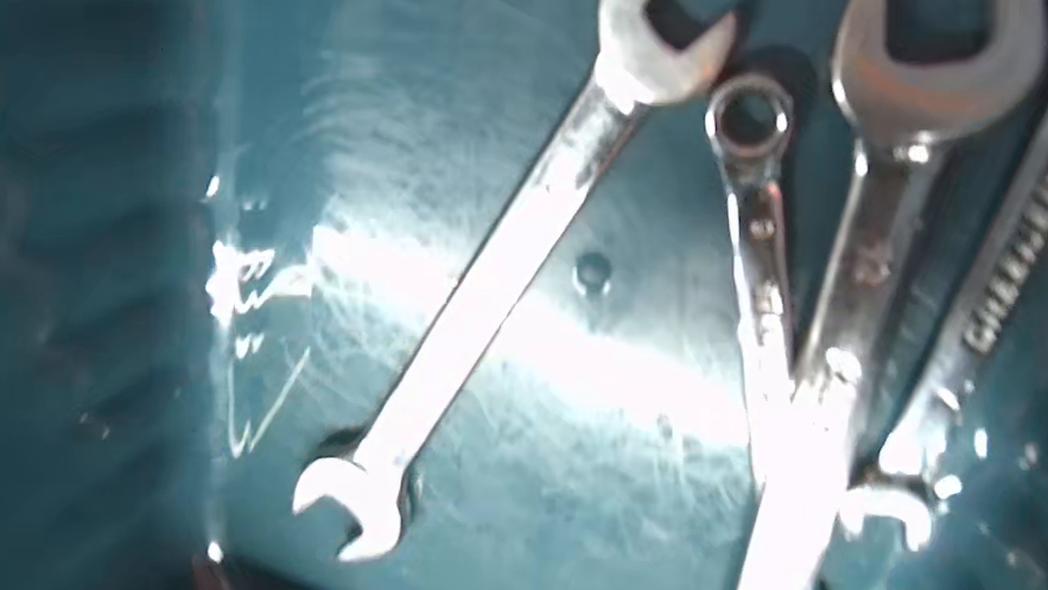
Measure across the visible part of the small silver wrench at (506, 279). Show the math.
Real span ≈ 10.2 cm
Opposite edges: (354, 526), (658, 34)
Apparent span = √((658 - 354)² + (526 - 34)²) = 578 px
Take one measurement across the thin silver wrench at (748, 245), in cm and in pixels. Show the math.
Real span ≈ 5.4 cm
Opposite edges: (748, 73), (748, 425)
Apparent span = 425 - 73 = 352 px
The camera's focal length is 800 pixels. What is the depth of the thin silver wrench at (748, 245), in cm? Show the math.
Distance from the camera = focal length × real span / apparent span = 800 × 5.4 / 352 = 12.3 cm
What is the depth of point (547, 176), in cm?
12.7
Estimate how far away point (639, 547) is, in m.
0.15
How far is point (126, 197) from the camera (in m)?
0.13
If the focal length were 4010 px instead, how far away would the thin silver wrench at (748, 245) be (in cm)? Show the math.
Distance from the camera = focal length × real span / apparent span = 4010 × 5.4 / 352 = 61.5 cm
